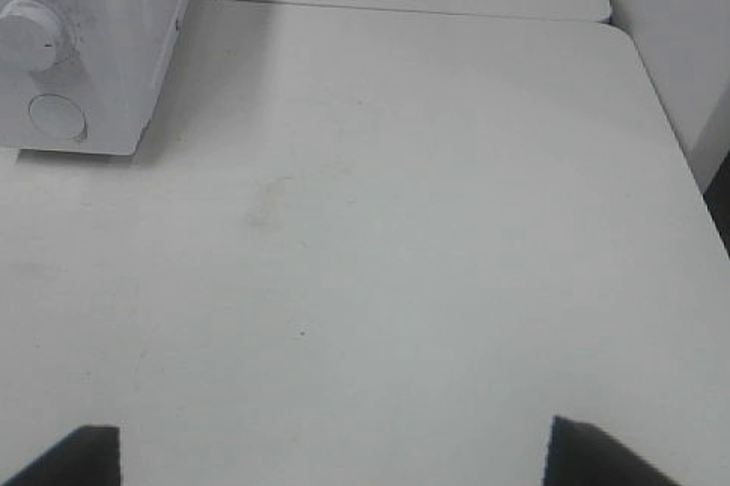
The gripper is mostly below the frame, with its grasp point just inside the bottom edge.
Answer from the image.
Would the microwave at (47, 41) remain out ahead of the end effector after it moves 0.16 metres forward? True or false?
true
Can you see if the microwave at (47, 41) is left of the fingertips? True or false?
true
